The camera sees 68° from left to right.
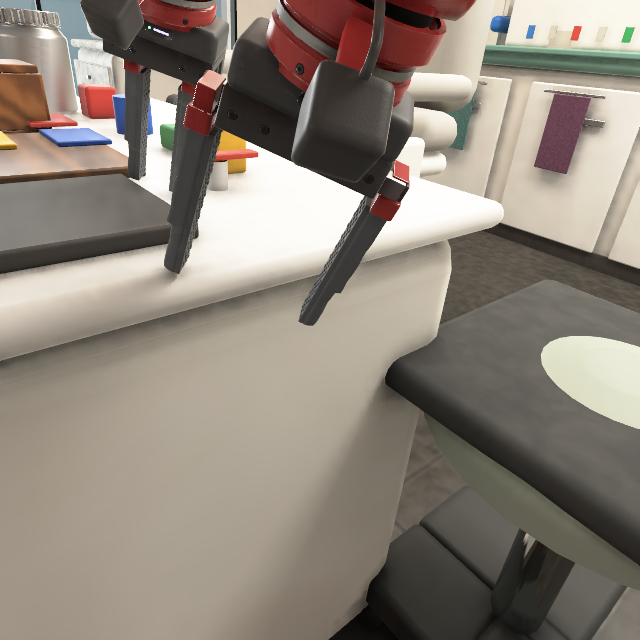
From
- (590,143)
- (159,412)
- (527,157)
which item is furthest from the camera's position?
(527,157)

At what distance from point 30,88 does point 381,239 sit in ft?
1.76

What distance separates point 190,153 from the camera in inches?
9.30

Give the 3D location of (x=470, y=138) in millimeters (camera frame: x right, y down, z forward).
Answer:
(877, -1058, 2766)

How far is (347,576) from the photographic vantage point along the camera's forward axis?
2.365ft

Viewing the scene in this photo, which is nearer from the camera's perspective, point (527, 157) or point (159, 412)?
point (159, 412)

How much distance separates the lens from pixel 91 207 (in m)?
0.36

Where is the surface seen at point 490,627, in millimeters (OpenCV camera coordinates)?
(266, 480, 740)

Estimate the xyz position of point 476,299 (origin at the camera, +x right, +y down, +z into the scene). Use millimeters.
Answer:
(675, -88, 2045)

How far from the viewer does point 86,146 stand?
0.55 metres

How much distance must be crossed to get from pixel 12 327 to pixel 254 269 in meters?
0.15

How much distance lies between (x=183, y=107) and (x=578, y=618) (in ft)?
3.00

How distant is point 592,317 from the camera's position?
0.67 meters

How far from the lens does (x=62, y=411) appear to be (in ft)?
1.00

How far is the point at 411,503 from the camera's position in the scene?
1089 mm

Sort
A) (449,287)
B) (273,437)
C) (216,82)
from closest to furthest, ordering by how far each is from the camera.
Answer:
(216,82)
(273,437)
(449,287)

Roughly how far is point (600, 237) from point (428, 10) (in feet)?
8.64

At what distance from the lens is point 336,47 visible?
0.17 metres

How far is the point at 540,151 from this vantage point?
2.44 metres

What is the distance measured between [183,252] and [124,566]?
290mm

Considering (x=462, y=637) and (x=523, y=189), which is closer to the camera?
(x=462, y=637)

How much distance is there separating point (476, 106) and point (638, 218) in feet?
3.43
